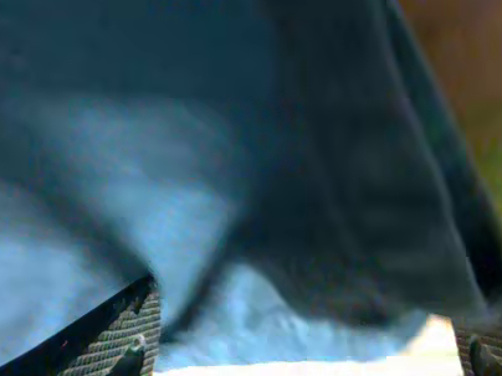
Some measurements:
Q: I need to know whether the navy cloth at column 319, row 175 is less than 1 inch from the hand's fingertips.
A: Nope.
